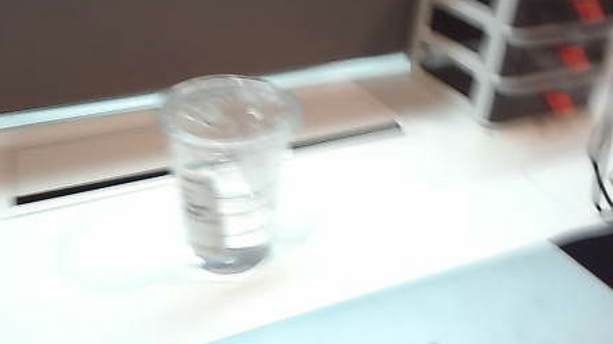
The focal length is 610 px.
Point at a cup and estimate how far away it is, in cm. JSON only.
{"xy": [229, 125], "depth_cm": 37.6}
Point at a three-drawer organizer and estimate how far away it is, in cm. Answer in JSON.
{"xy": [518, 4], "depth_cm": 55.2}
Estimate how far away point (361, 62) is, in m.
0.762
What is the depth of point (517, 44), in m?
0.568
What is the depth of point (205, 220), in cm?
39.8
